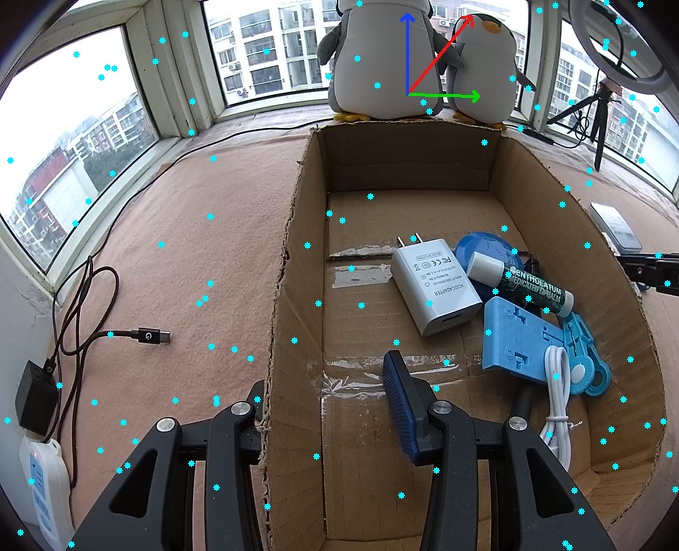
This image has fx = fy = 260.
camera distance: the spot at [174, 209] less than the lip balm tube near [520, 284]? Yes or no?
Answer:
No.
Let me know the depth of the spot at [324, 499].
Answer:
9.1 centimetres.
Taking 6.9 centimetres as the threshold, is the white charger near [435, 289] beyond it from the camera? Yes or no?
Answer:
Yes.
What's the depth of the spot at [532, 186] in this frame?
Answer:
14.7 centimetres.
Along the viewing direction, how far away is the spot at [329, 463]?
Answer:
10.0 centimetres.
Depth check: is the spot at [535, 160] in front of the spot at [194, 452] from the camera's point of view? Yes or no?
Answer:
No.
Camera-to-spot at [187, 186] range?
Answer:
27.2 centimetres.
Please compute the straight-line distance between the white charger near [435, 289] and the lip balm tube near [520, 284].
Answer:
5.0 centimetres.
